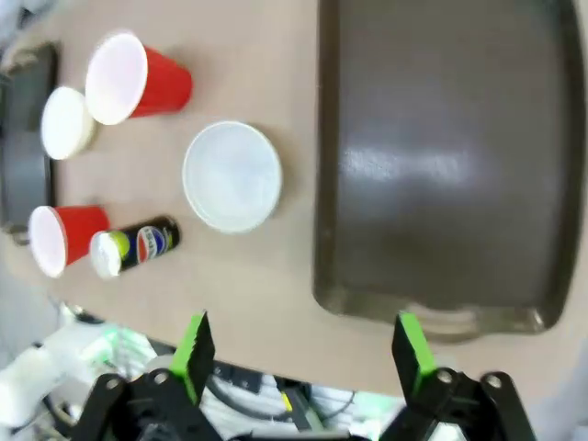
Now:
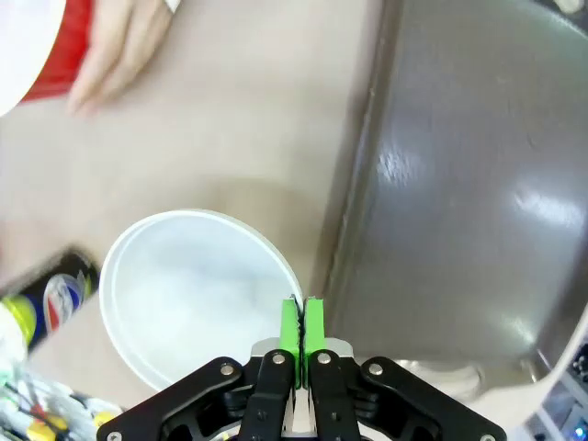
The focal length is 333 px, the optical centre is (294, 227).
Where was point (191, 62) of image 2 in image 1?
[225, 92]
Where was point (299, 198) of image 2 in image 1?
[298, 167]
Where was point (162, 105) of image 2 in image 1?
[211, 120]
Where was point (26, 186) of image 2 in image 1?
[131, 180]
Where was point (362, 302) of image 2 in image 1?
[354, 242]
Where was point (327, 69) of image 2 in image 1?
[303, 81]
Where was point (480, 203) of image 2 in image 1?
[435, 155]
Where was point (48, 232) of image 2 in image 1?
[145, 210]
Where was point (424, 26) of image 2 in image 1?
[362, 36]
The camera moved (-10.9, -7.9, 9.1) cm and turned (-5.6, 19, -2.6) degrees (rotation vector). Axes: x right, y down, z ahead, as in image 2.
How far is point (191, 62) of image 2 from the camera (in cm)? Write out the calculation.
Match in image 1: (225, 92)
Lens distortion: too large to triangulate
Depth by eye ≈ 20.2 cm
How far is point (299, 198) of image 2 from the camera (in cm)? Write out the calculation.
Match in image 1: (298, 167)
Lens distortion: small
Without the rotation = (298, 167) rotated by (5.6, -19, 2.6) degrees = (186, 126)
Shift in x = 186 - 299 = -113 px
Pixels from centre = 186 - 294 = -108 px
Depth = (focal length × move right - pixels from centre × move ahead) / shift = (333 × (-10.9) - (-108) × 9.1) / (-113) = (-3629.7 - (-982.8)) / (-113) = -2646.9 / (-113) = 23.4 cm
